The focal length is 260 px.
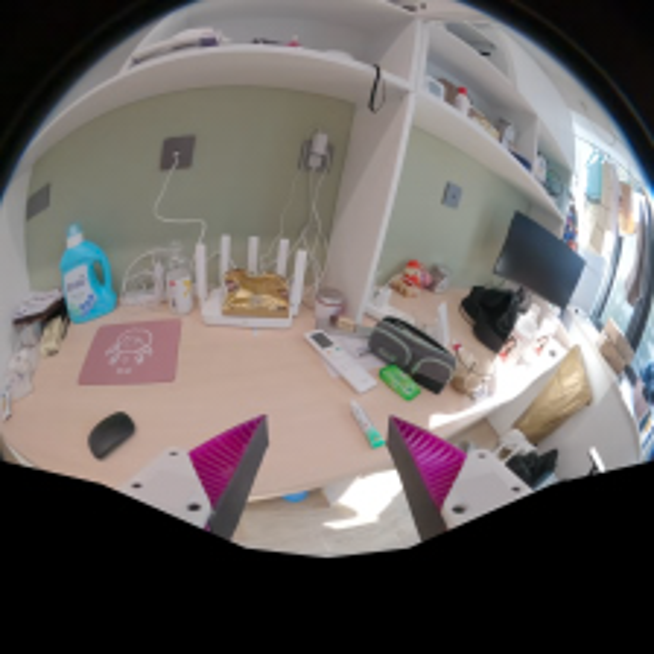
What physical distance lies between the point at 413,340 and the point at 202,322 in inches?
19.07

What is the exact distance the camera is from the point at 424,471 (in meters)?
0.091

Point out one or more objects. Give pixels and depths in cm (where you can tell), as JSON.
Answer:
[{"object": "pale desk", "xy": [249, 395], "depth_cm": 43.3}, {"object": "remote", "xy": [345, 363], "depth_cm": 52.3}, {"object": "pink mouse mat", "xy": [129, 351], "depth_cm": 43.5}, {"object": "small black mouse", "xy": [112, 433]}, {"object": "monitor", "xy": [544, 264]}, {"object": "blue bottle", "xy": [89, 281]}]

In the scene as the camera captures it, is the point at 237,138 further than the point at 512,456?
No

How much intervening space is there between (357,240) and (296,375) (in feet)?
1.165

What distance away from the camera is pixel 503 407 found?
1331 millimetres

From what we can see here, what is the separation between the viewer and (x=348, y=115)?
0.533 m

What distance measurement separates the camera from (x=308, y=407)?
1.436 feet

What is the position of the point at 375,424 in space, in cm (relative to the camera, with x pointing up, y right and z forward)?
(-17.6, 8.5, 42.9)

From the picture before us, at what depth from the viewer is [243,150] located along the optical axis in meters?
0.513

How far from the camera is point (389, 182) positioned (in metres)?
0.460

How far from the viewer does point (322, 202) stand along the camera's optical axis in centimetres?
67.9

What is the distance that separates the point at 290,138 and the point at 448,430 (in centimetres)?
78.9

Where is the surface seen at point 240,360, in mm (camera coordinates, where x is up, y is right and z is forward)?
(-70, -176, 498)

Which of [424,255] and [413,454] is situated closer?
[413,454]

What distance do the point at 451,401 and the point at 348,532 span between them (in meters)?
0.836

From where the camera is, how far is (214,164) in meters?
0.507
